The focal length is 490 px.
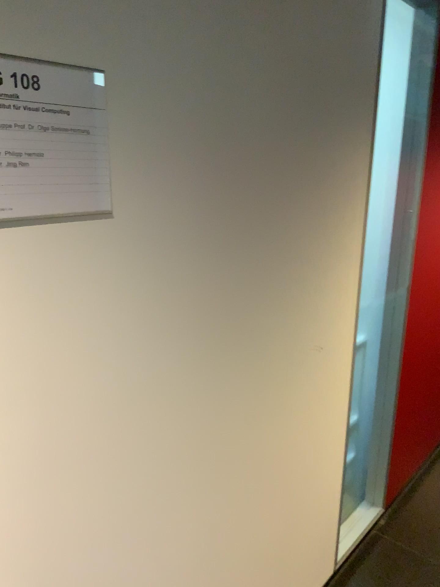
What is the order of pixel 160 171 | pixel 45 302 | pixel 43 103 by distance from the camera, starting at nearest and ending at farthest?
pixel 43 103
pixel 45 302
pixel 160 171

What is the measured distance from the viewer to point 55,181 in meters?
0.71

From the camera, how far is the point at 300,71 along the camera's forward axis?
1.15 m

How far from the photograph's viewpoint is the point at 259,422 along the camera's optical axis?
4.15 feet

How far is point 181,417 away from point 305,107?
78 cm

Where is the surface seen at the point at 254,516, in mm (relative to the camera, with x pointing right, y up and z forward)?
(96, -625, 1332)

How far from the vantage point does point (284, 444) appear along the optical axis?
4.55 ft

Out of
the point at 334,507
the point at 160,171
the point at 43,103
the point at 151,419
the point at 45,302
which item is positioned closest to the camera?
the point at 43,103

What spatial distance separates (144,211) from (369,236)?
1313mm

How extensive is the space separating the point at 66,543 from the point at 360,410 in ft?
5.05

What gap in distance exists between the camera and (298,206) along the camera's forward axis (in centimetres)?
124

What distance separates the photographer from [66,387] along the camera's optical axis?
0.80 m

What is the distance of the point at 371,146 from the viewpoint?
1.49m

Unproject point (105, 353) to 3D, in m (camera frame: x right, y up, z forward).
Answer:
(-0.20, -0.11, 0.85)

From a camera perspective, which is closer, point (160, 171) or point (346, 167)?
point (160, 171)

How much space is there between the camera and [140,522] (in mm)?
985

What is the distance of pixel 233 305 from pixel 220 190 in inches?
10.3

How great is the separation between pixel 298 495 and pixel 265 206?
0.93 metres

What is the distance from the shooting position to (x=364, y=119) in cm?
135

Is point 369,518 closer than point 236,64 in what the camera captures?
No

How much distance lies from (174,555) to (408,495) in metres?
1.75

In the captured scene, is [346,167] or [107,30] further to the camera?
[346,167]

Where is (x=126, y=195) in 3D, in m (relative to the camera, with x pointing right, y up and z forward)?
(-0.16, 0.15, 0.82)
